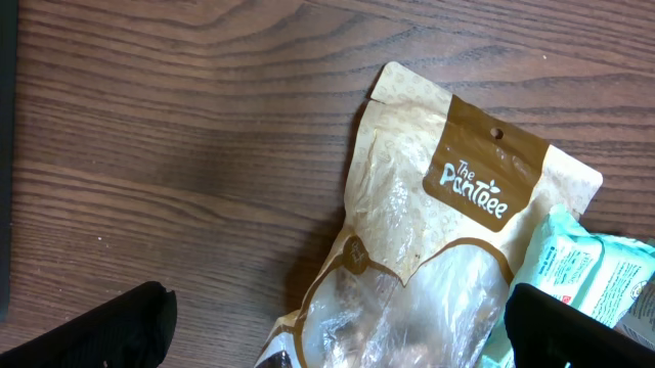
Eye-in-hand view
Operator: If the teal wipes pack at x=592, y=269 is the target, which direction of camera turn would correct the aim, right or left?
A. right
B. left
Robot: A.
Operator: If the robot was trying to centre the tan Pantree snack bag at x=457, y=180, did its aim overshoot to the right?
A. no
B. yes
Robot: A.
